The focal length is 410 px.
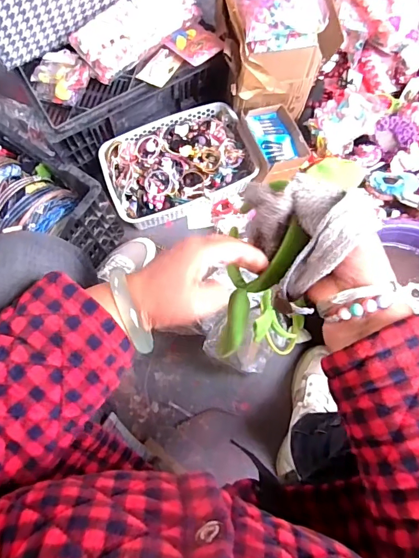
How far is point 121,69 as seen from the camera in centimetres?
71.2

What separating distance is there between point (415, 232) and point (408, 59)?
43.7cm

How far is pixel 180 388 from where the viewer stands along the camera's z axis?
2.619ft

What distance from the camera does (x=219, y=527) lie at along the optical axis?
243mm

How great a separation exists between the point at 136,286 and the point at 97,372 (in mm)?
71

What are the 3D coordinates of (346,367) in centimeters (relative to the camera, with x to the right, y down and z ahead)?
(9.9, 6.3, 31.9)

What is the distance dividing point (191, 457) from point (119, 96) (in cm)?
67.3

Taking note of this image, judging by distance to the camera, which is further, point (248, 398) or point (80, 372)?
point (248, 398)

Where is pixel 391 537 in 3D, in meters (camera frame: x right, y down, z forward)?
(0.123, 0.175, 0.314)

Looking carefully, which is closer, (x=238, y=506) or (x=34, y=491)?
(x=34, y=491)

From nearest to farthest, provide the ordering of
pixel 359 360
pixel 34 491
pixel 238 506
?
pixel 34 491 < pixel 238 506 < pixel 359 360

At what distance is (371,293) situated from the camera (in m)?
0.32

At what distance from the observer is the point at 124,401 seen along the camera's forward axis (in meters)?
0.79

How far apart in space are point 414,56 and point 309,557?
1040 millimetres

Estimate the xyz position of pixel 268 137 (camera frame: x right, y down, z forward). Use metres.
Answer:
(0.116, -0.287, 0.801)

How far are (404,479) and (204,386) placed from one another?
528 millimetres

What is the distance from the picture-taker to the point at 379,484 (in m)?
0.31

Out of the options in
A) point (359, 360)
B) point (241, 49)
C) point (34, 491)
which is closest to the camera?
point (34, 491)

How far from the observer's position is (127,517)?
23.8 centimetres

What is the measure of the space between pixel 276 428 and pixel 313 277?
0.52m

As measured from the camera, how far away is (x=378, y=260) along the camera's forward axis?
33.0cm

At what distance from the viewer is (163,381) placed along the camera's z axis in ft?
2.63

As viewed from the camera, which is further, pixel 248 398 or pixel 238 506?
pixel 248 398
